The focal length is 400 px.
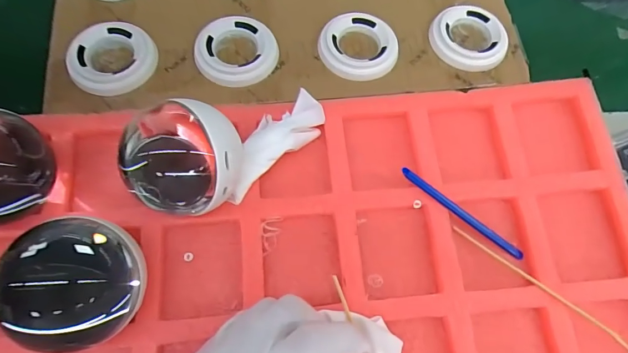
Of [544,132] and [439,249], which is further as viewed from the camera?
[544,132]

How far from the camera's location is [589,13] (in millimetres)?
426

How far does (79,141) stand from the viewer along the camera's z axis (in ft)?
1.01

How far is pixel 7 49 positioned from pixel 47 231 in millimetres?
287

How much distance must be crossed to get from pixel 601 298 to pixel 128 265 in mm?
314

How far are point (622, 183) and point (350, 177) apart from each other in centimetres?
20.2

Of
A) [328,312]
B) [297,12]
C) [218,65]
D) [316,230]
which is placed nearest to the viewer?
[328,312]

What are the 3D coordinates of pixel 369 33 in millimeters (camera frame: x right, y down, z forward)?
(51, -133, 368)

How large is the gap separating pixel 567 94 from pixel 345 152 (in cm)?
18.8

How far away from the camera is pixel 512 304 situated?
0.28 meters

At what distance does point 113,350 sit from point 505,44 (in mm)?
405

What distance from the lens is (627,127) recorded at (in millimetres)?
363

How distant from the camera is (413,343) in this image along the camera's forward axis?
0.27 m

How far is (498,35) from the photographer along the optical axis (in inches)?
14.68

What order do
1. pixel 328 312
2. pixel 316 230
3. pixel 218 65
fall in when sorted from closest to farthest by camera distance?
pixel 328 312, pixel 316 230, pixel 218 65

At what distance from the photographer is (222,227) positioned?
29.6 cm

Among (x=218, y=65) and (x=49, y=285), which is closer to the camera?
(x=49, y=285)

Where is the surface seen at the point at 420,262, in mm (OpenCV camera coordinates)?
(78, 63, 293)

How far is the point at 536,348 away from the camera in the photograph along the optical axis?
0.28 m

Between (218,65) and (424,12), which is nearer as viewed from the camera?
(218,65)

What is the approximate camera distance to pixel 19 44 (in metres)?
0.43

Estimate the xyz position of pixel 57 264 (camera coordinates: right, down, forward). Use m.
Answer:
(-0.139, 0.048, 0.215)

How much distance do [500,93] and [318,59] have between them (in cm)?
15.8
